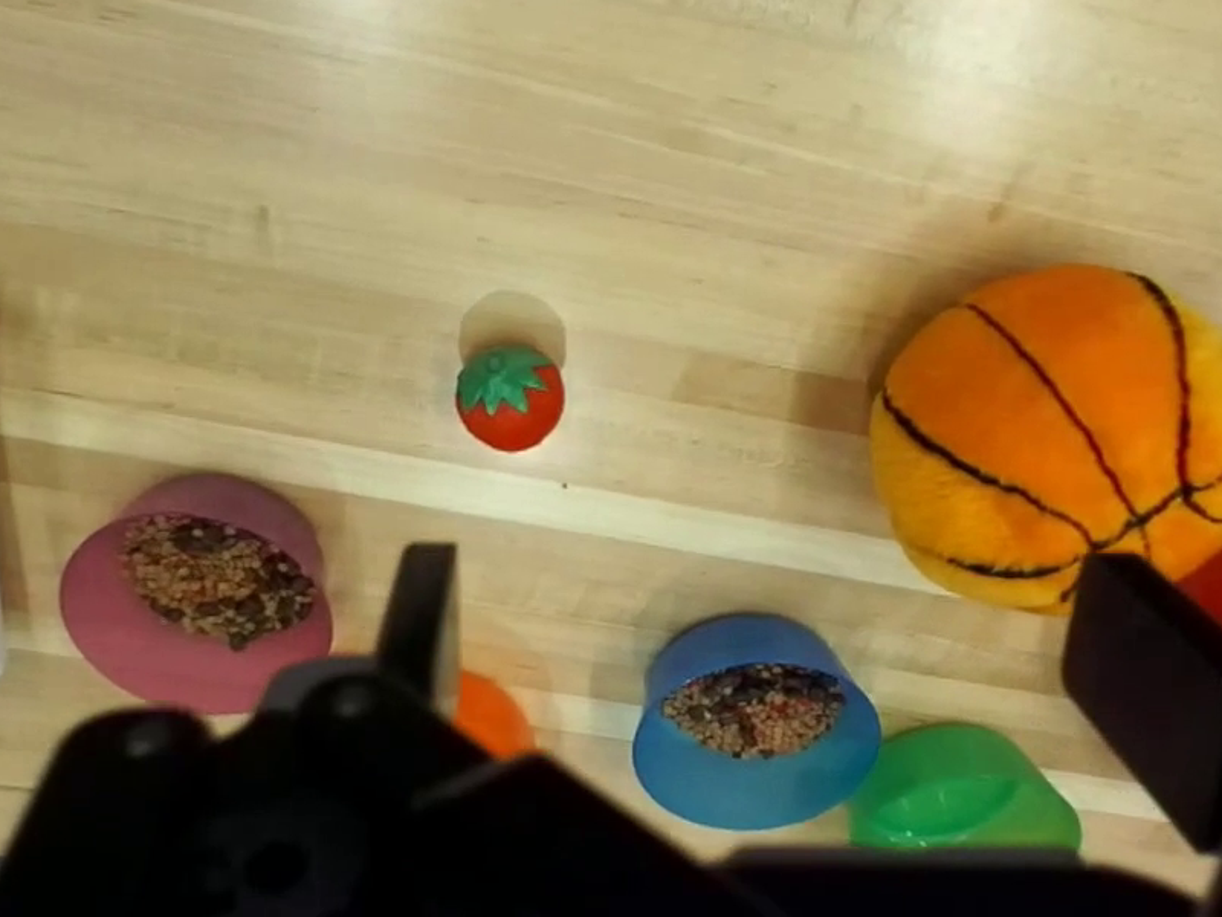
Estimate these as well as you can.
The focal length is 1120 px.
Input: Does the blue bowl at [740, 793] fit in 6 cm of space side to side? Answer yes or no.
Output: No.
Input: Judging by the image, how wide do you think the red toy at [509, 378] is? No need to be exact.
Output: 4 cm.
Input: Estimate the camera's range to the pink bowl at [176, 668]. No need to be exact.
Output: 54 cm.
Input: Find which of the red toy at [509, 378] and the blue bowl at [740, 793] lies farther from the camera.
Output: The blue bowl.
